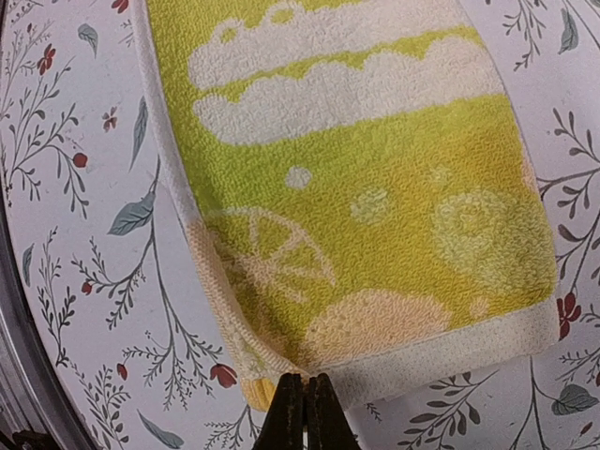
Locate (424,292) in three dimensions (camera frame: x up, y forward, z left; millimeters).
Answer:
(-23, 99, -41)

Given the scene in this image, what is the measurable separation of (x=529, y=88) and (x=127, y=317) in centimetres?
19.2

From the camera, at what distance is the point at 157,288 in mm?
120

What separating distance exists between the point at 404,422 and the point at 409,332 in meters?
0.044

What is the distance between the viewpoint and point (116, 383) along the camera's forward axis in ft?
0.422

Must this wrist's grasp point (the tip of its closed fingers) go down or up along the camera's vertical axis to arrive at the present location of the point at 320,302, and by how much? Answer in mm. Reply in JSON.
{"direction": "up", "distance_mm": 26}

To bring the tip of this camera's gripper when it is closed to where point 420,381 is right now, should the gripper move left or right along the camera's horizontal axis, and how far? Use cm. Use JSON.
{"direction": "right", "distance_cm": 4.2}

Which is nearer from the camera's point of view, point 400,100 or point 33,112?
point 400,100

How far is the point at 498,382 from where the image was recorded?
0.330ft

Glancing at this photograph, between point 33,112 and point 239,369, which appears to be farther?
point 33,112

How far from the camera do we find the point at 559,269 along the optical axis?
0.311 ft

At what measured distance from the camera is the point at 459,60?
9.3 cm

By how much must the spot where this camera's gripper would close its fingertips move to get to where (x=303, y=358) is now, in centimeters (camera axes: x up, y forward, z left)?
(0.5, 1.2, 0.1)

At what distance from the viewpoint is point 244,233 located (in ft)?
0.350

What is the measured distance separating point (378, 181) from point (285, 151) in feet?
0.104

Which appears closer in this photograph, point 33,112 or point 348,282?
point 348,282

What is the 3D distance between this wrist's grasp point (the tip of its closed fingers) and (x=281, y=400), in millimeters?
20

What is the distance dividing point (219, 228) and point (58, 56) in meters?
0.146

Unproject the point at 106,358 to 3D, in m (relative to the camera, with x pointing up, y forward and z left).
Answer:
(-0.068, 0.129, 0.097)

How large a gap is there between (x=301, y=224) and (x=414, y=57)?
0.070 meters

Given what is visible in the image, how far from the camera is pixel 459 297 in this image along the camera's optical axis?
0.319 ft

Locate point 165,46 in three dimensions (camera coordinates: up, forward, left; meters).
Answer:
(0.072, 0.108, 0.055)

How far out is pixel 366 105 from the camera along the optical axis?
0.324 ft

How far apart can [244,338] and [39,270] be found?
0.423ft

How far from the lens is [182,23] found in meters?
0.107
